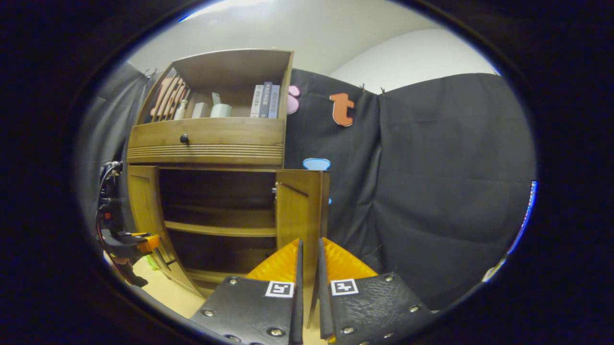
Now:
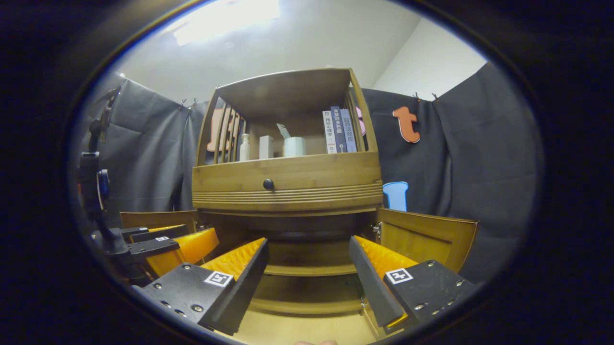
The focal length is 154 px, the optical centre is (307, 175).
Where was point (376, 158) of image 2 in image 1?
[282, 125]
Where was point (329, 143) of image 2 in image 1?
[253, 112]
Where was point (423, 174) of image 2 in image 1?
[348, 156]
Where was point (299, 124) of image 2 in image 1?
[237, 96]
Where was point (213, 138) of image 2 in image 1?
[157, 103]
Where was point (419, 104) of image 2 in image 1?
[363, 94]
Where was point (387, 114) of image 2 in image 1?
[324, 97]
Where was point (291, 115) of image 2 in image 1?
[231, 87]
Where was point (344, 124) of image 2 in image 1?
[271, 98]
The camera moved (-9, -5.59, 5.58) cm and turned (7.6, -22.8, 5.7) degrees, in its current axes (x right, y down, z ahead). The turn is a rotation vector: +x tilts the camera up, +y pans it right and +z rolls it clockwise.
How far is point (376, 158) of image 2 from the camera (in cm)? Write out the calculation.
In image 1: (282, 125)
Lens distortion: too large to triangulate
Estimated depth ≈ 35.0 cm
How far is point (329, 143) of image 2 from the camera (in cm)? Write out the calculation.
In image 1: (253, 112)
Lens distortion: too large to triangulate
Estimated depth ≈ 56.8 cm
